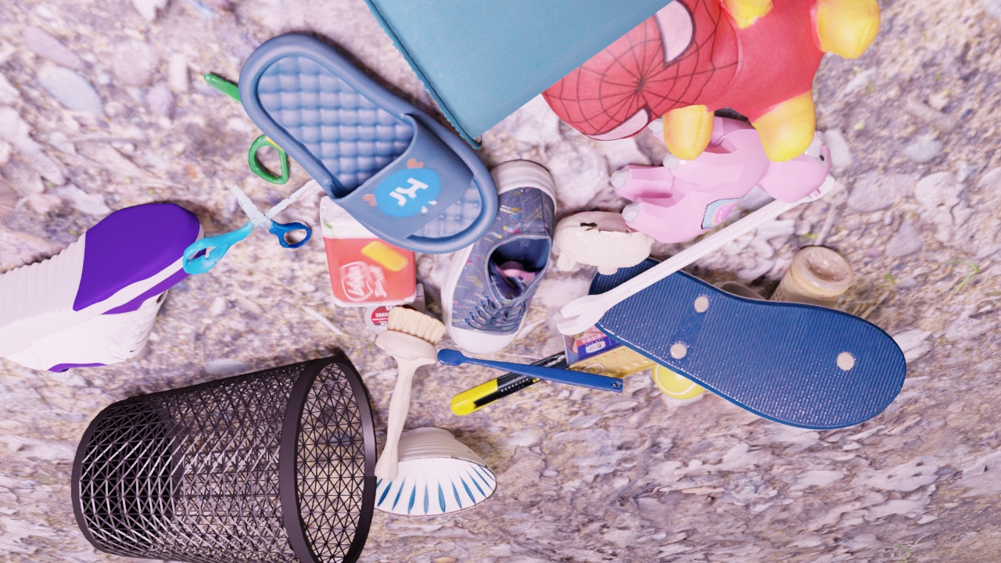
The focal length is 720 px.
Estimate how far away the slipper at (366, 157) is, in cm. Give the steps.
Edges: (245, 62), (486, 232)
True size across the view ≈ 21.4 cm
Size in pixels = √((486 - 245)² + (232 - 62)²) = 295 px
Distance = focal length · true size / size in pixels = 720 · 21.4 / 295 = 52.2 cm
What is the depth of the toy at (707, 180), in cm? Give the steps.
Edges: (623, 218), (827, 147)
True size across the view ≈ 17.4 cm
Size in pixels = √((827 - 623)² + (218 - 147)²) = 216 px
Distance = focal length · true size / size in pixels = 720 · 17.4 / 216 = 58.0 cm
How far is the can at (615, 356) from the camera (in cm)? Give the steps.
Edges: (565, 347), (655, 363)
True size across the view ≈ 9.6 cm
Size in pixels = √((655 - 565)² + (363 - 347)²) = 91 px
Distance = focal length · true size / size in pixels = 720 · 9.6 / 91 = 76.0 cm
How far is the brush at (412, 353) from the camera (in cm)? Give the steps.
Edges: (430, 316), (375, 476)
True size across the view ≈ 17.3 cm
Size in pixels = √((430 - 375)² + (476 - 316)²) = 169 px
Distance = focal length · true size / size in pixels = 720 · 17.3 / 169 = 73.7 cm
